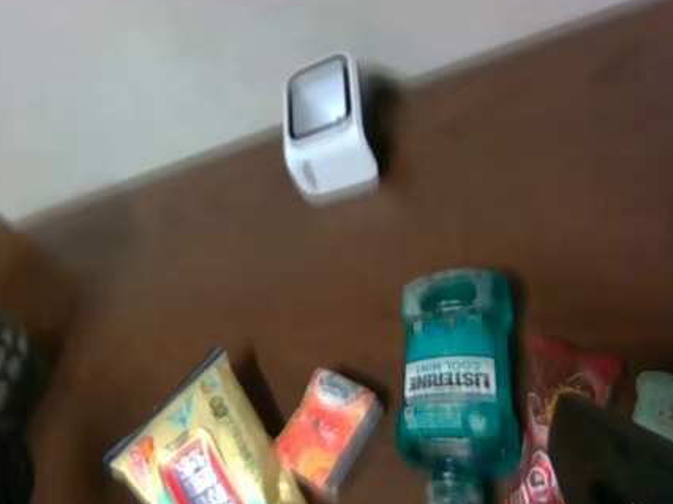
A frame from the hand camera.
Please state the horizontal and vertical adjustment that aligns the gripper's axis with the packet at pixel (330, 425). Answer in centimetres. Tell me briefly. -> Shift 3.7 cm to the right and 17.7 cm down.
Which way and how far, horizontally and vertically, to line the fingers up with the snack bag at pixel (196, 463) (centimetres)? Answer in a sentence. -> To face the snack bag at pixel (196, 463) head-on, the hand should translate 5.8 cm to the left and 21.3 cm down.
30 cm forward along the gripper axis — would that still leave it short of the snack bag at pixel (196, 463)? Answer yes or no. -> No.
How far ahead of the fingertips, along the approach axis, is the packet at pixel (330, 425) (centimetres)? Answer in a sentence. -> The forward distance from the fingertips along the gripper's axis to the packet at pixel (330, 425) is 20.3 cm.
